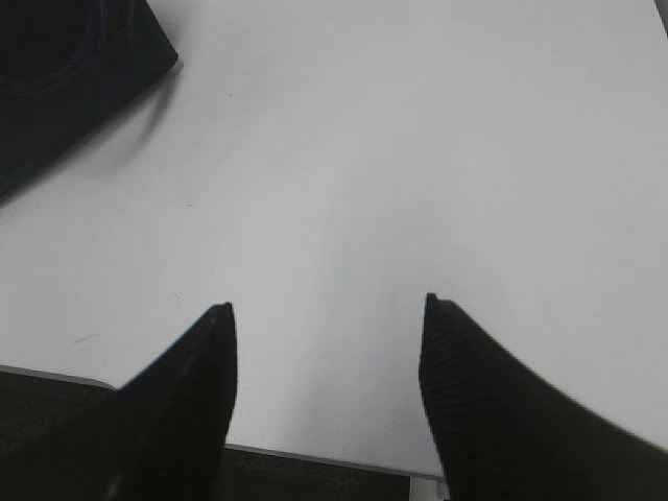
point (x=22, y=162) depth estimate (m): 0.39
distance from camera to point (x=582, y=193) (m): 0.41
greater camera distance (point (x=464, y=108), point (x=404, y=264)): point (x=464, y=108)
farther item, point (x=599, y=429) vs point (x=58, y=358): point (x=58, y=358)
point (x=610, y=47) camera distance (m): 0.52
